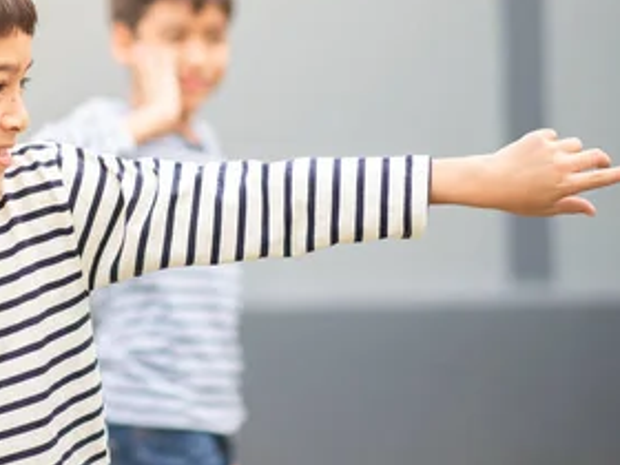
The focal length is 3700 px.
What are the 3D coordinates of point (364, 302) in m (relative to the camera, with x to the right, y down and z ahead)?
(0.15, 0.19, 10.21)

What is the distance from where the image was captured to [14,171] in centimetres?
414

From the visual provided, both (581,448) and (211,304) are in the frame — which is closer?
(211,304)

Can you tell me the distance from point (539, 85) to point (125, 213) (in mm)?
6283

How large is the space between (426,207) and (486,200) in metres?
0.10

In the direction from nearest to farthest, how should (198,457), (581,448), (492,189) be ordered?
(492,189)
(198,457)
(581,448)

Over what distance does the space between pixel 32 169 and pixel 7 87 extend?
0.42ft

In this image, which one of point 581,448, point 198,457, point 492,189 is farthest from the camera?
point 581,448

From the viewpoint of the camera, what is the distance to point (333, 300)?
10.2 meters

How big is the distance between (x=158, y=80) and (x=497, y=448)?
398cm

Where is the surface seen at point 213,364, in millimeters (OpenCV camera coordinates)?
(-160, 220, 6175)

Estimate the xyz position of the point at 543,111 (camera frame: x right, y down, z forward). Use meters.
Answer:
(0.65, -0.34, 10.31)

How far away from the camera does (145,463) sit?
5.96m

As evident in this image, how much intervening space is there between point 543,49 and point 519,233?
527 mm

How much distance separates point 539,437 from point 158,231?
6.17 metres

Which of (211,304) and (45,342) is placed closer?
(45,342)

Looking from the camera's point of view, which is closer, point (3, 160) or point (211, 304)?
point (3, 160)

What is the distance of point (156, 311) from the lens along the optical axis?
20.5ft

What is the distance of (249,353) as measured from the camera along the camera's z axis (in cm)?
1020

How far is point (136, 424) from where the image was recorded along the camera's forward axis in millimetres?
6032

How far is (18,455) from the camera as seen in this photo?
13.1ft

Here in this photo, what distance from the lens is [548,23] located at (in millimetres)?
10348

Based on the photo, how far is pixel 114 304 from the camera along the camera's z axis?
6.35 m
